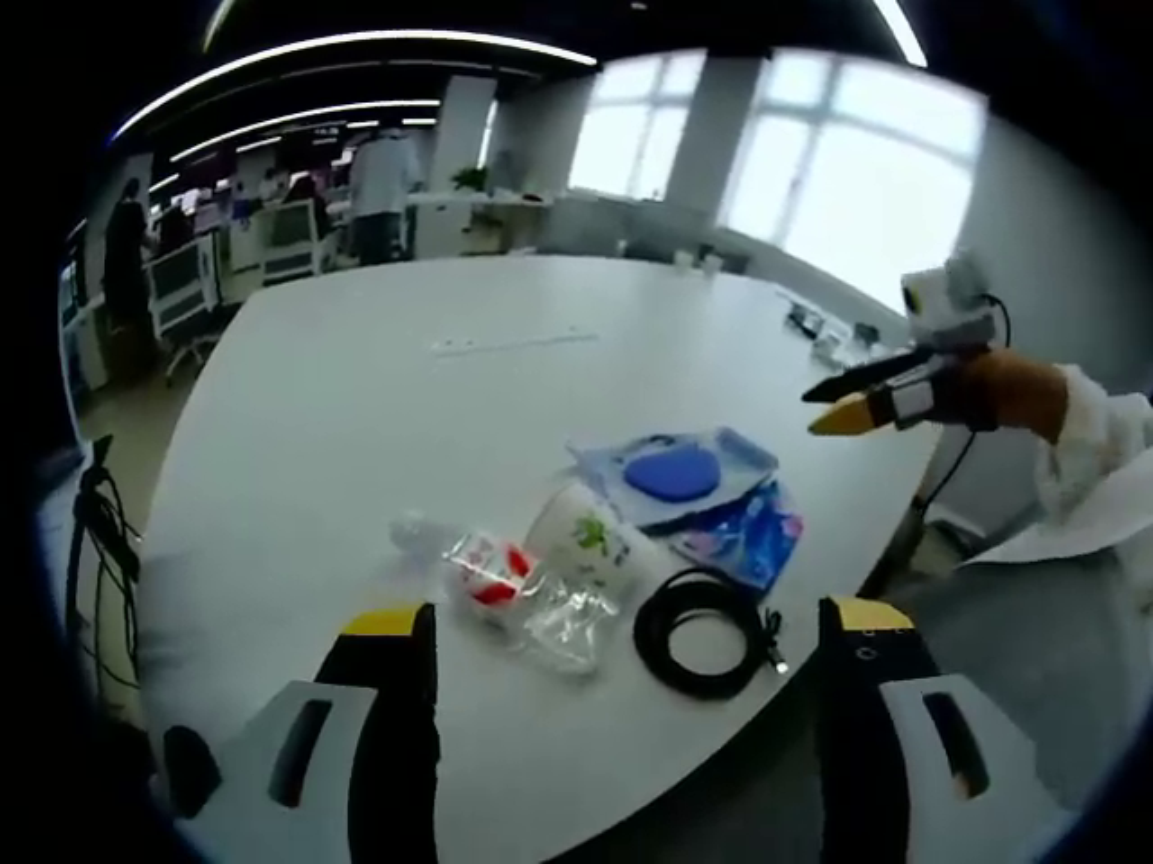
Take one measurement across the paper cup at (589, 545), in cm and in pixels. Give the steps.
Real size ≈ 8.5 cm
Endpoints: (542, 509), (636, 581)
Size in the image = √((636 - 542)² + (581 - 509)²) = 118 px
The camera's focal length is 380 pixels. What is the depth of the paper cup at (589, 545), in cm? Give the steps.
Depth = focal length × real size / size in the image = 380 × 8.5 / 118 = 27.4 cm
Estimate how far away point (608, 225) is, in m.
2.145
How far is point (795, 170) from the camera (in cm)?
193.9
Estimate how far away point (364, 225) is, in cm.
191.2
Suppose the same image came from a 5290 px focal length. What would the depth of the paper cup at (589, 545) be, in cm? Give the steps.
Depth = focal length × real size / size in the image = 5290 × 8.5 / 118 = 381.1 cm
